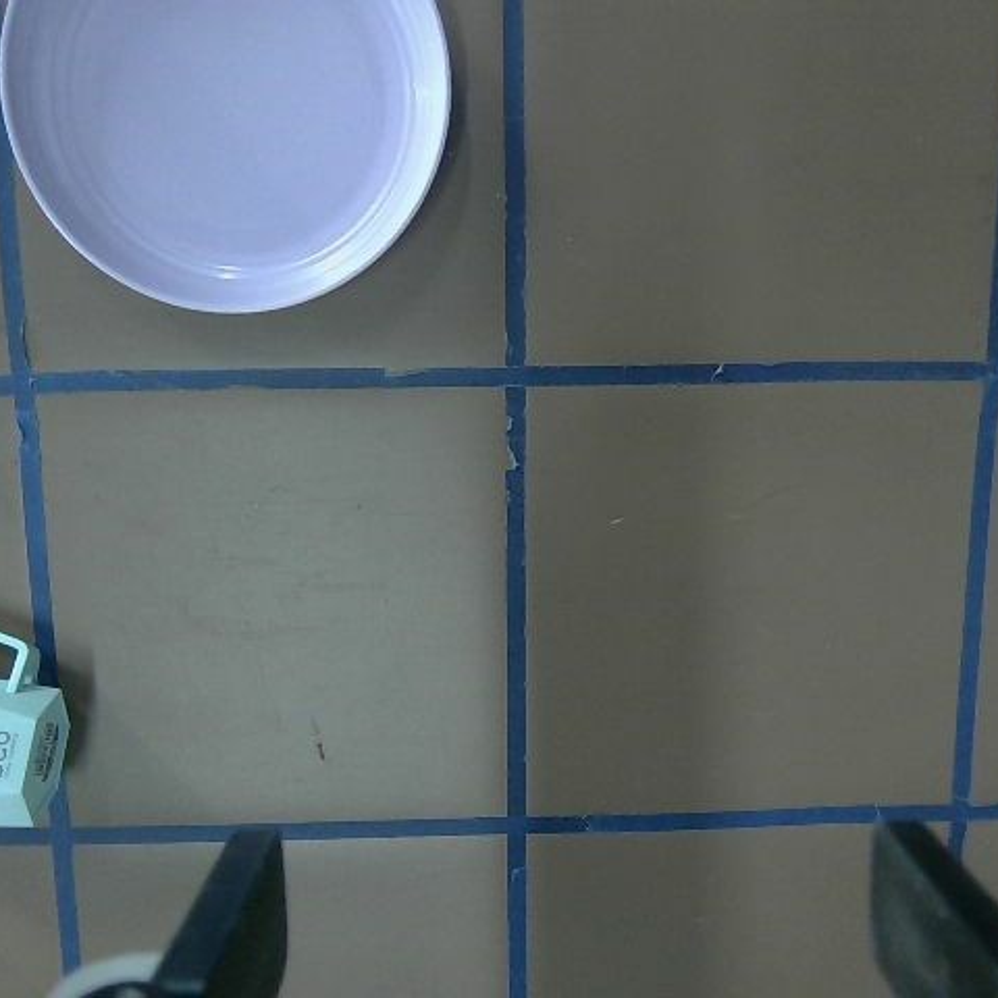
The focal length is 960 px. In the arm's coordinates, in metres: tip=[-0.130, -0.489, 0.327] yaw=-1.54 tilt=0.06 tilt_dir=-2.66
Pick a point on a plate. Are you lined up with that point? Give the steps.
Plate: pixel (229, 154)
Going straight down, the gripper lands at: (504, 512)
Error right in the image ~ -0.129 m
Error up in the image ~ 0.174 m
Image right, in the arm's axes = (cos(yaw), sin(yaw)) = (cos(-1.54), sin(-1.54)) = (0.031, -1.000)
Image up, in the arm's axes = (-sin(yaw), cos(yaw)) = (1.000, 0.031)
Move = error right * image right + error up * image up = -0.129 * (0.031, -1.000) + 0.174 * (1.000, 0.031) = (0.170, 0.134) m
Goal = tip + move = (-0.130, -0.489) + (0.170, 0.134) = (0.040, -0.355) m
Length of the move = sqrt(0.170**2 + 0.134**2) = 0.216 m
Lined up (within 0.02 m)? 0.216 >= 0.02, so no
